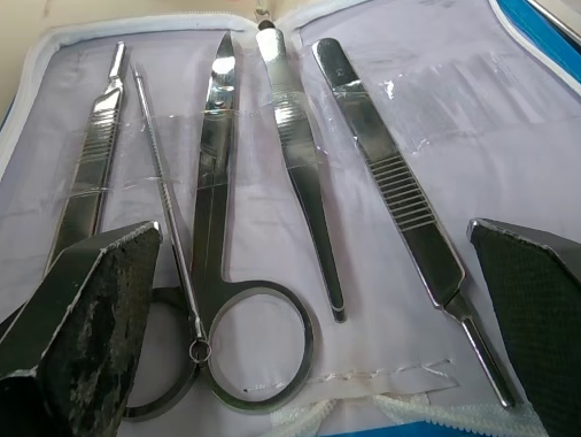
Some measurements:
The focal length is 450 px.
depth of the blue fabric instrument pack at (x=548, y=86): 131 mm.
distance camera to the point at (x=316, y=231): 107 mm.
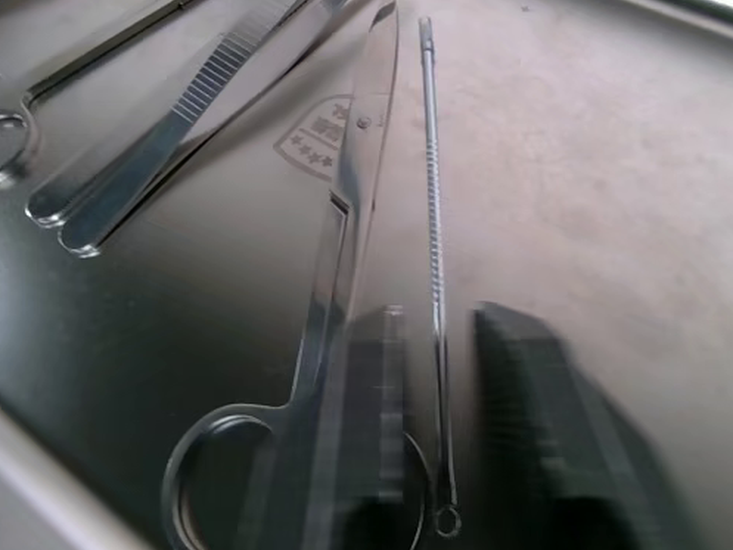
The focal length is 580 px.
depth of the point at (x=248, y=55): 136 mm.
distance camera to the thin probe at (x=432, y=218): 116 mm.
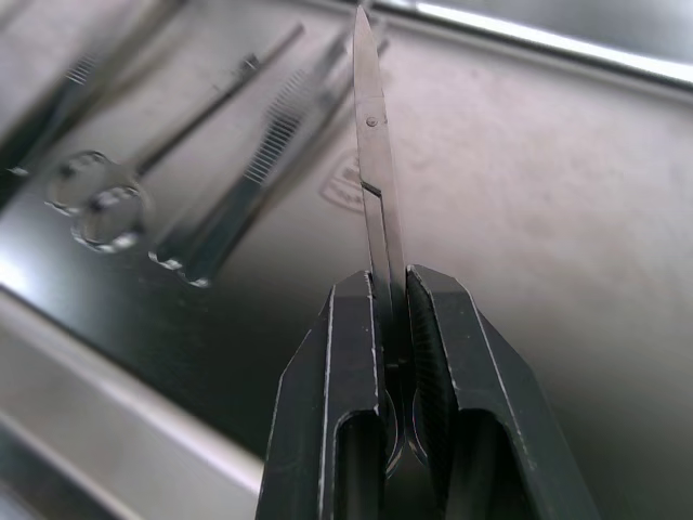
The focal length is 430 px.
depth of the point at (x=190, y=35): 177 mm.
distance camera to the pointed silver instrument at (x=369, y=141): 111 mm.
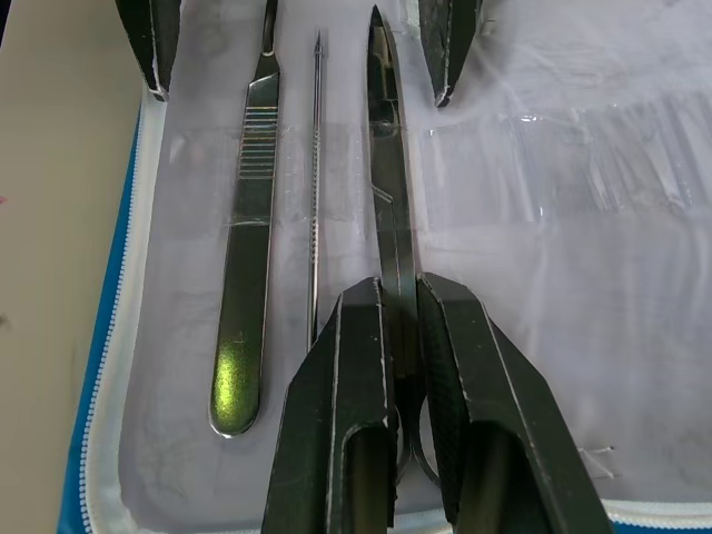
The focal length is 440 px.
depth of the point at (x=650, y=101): 128 mm.
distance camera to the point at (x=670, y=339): 102 mm.
